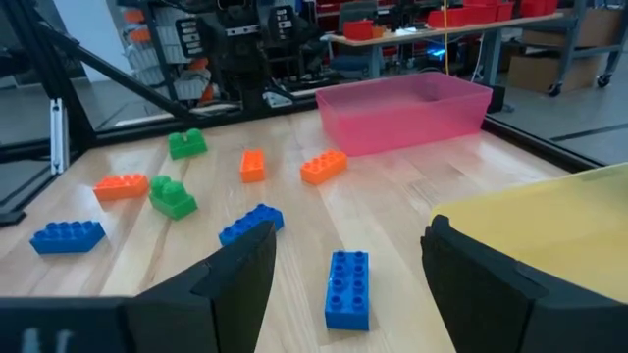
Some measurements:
With depth held fixed, what translation aligns the gripper with the blue block seen at (347,284)? I need it in cm.
1.4 centimetres to the right / 10.8 centimetres down
alignment move for the small blue studded plastic brick seen at (64,236)? I need it in cm.
28.5 centimetres to the left / 12.4 centimetres down
Q: lateral offset of the green block seen at (171,199) from the end effector's fingertips. I need it in cm.
18.2 centimetres to the left
How far forward until the jaws are level with the blue block seen at (347,284)? I need it in cm.
10.6 centimetres
What forward distance along the gripper's pointing direction separates the fingertips from the small blue studded plastic brick seen at (64,236)? I need it in cm.
20.1 centimetres
